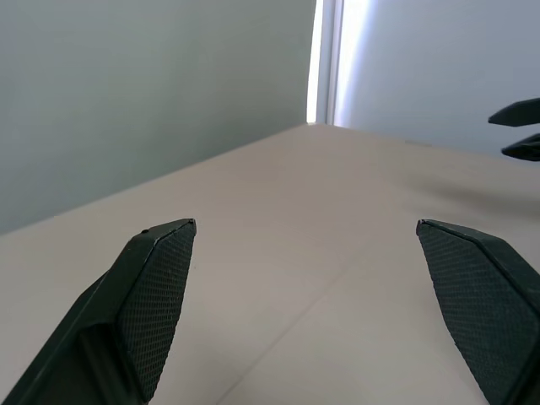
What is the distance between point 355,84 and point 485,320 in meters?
0.984

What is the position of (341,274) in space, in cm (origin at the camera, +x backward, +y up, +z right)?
(-37.1, -7.8, 8.0)

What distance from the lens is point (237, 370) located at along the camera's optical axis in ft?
0.884

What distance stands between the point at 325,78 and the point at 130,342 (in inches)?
39.68

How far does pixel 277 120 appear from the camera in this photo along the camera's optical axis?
2.960 ft

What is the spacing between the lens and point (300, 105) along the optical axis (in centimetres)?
94.8

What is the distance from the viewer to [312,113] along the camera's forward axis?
0.990m

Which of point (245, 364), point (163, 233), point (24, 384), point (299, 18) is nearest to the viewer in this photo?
point (24, 384)

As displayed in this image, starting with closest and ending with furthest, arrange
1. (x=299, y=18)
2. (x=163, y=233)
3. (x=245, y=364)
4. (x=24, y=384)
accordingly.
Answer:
1. (x=24, y=384)
2. (x=163, y=233)
3. (x=245, y=364)
4. (x=299, y=18)

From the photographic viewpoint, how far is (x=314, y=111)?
0.991 meters

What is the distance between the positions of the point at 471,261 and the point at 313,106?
96.2 centimetres

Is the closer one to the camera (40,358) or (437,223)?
(40,358)

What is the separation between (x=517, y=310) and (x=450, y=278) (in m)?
0.023

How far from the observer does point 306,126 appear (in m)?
0.909

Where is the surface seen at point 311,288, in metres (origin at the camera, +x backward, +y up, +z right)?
(-0.354, -0.090, 0.045)

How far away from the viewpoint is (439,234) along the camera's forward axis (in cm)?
9.1

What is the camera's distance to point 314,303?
33.6 cm

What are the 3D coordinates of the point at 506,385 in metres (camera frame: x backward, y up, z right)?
(-0.065, -0.036, 0.047)

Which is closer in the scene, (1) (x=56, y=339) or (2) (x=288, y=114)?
(1) (x=56, y=339)

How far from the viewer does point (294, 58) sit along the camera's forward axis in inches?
34.52

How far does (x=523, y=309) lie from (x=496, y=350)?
0.013 metres

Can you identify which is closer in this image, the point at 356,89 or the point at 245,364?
the point at 245,364

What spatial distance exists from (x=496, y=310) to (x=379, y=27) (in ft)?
3.140
